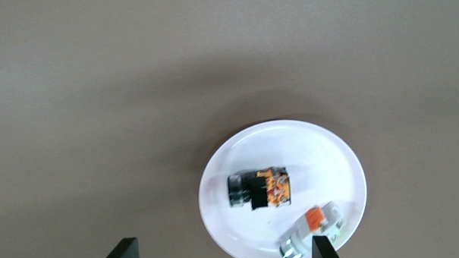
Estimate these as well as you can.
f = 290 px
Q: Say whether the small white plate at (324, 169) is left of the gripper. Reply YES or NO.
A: NO
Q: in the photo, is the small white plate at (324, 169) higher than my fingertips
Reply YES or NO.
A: YES
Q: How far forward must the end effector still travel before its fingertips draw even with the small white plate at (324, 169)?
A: 0.169 m
